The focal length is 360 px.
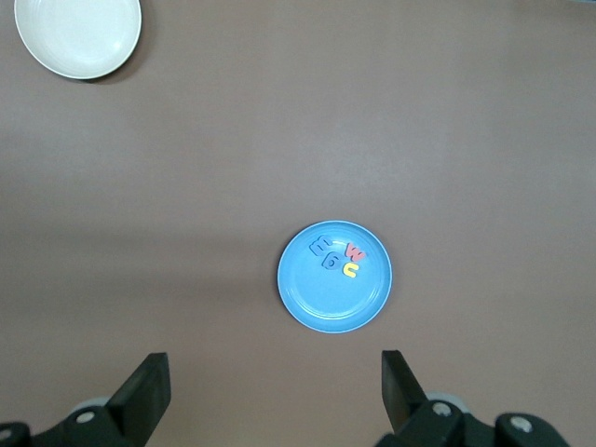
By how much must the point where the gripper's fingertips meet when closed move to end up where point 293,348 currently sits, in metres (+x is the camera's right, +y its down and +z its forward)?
(-0.001, 0.166, 0.492)

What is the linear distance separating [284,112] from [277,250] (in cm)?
23.9

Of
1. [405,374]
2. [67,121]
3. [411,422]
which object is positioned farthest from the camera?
[67,121]

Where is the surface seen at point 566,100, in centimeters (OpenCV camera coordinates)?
(46.9, -22.0, 62.8)

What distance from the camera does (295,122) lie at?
0.621 metres

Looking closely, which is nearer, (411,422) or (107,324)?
(411,422)

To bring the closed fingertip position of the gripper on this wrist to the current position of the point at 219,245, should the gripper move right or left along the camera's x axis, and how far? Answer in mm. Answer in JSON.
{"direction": "left", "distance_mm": 131}

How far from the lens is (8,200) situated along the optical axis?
0.620 m

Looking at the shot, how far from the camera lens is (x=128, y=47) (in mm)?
594

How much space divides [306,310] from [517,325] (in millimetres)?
392

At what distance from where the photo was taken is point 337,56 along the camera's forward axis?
614 mm

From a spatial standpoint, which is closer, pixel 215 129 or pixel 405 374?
pixel 405 374

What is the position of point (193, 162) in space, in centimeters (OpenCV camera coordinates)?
(-18.5, -10.8, 62.3)

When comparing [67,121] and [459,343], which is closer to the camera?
[67,121]

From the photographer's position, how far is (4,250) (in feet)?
2.056

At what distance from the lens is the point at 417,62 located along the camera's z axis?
618 mm

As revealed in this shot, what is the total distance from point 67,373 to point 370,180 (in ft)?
2.128

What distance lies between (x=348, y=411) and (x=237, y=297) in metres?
0.299

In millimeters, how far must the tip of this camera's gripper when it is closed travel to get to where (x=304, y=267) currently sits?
472

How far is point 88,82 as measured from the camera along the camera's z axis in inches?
23.94

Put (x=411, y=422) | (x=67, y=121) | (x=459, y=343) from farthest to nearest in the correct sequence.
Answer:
(x=459, y=343), (x=67, y=121), (x=411, y=422)

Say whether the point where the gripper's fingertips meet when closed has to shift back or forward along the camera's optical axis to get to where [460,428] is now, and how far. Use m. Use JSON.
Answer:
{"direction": "back", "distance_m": 0.067}

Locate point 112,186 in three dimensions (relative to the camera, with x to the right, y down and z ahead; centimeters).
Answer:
(-32.7, -6.7, 62.3)

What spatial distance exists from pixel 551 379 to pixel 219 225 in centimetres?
68.1

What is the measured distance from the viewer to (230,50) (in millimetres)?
609

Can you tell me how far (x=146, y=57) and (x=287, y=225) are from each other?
0.374 m

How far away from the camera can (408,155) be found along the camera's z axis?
63.1cm
